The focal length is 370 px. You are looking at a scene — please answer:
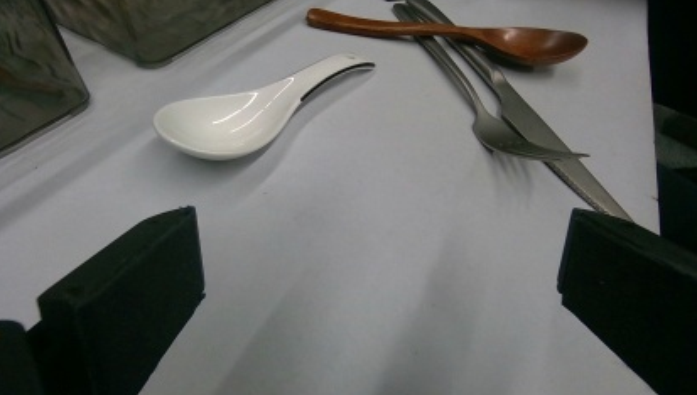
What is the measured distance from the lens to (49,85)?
156mm

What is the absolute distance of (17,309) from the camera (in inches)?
4.58

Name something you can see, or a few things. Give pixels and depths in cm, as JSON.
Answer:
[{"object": "knife", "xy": [566, 167], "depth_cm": 18.7}, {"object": "metal fork", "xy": [486, 120], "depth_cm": 20.4}, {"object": "white ceramic spoon", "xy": [245, 117], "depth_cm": 17.3}]

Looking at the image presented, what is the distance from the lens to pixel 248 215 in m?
0.150

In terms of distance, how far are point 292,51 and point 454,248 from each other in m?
0.154

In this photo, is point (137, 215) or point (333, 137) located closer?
point (137, 215)

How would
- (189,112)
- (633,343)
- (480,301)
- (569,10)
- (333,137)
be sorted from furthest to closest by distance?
(569,10)
(333,137)
(189,112)
(480,301)
(633,343)

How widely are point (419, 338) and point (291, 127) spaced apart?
4.51 inches

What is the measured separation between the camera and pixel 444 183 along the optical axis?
0.174 meters

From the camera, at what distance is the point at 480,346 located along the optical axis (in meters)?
0.129

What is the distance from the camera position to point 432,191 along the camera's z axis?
170mm

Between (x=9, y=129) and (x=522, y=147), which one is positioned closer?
(x=9, y=129)

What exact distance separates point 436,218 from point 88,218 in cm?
14.0

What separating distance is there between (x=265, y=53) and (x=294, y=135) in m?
0.073

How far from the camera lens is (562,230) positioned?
0.544 ft

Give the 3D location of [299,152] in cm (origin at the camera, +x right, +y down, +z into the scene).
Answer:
(-2.3, -2.1, 17.4)

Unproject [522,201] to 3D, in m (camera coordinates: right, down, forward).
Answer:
(0.083, 0.002, 0.174)

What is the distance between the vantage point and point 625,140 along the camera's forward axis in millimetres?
212
